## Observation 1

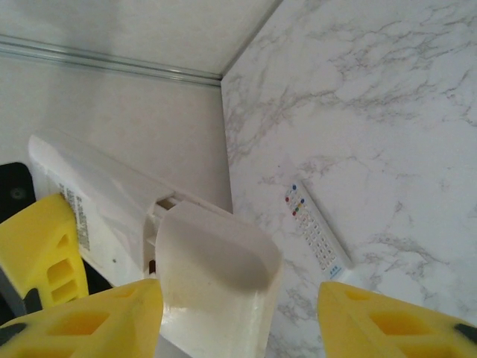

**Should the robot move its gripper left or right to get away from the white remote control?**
left

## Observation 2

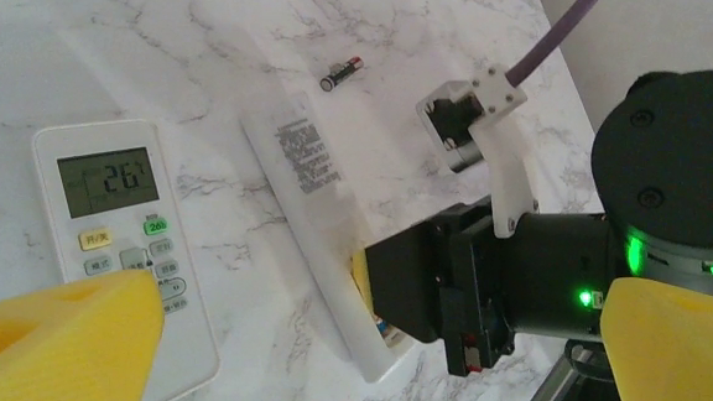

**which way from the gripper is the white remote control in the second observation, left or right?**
left

